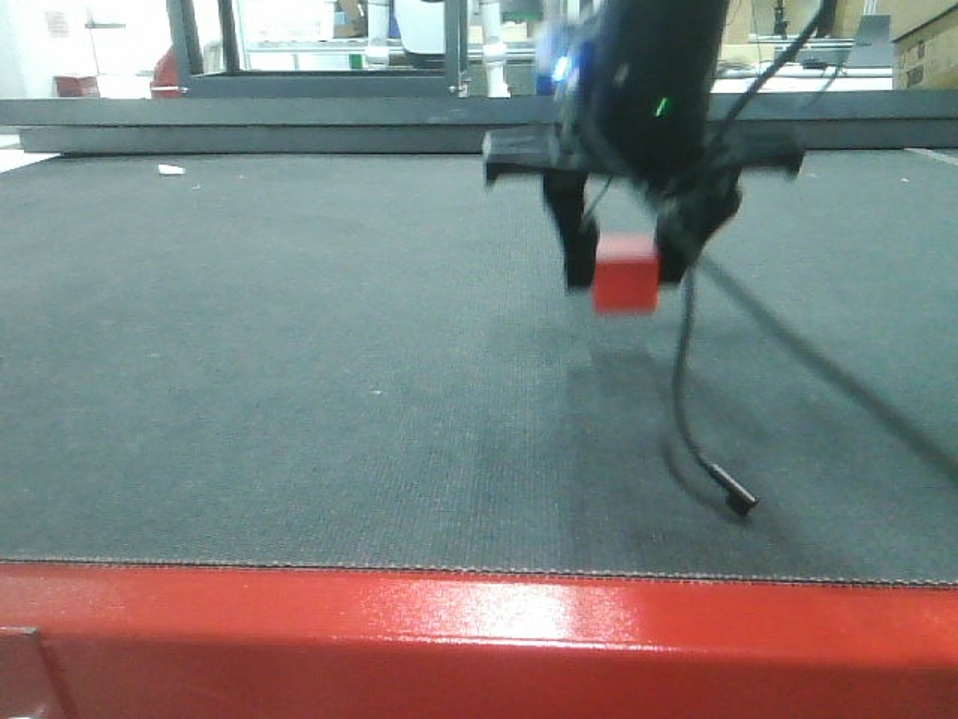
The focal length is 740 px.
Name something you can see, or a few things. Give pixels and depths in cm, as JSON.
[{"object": "cardboard box right edge", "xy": [925, 57], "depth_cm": 108.7}]
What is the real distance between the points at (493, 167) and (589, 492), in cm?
17.2
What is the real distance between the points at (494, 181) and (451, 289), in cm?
19.3
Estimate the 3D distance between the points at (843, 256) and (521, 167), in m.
0.36
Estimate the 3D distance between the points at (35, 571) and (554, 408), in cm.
23.9
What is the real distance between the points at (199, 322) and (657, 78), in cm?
33.9
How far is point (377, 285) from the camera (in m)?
0.58
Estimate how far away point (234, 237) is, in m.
0.71
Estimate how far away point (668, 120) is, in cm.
33.9
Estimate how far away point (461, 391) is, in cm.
40.8
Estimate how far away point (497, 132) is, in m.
1.08
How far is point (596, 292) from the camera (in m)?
0.42
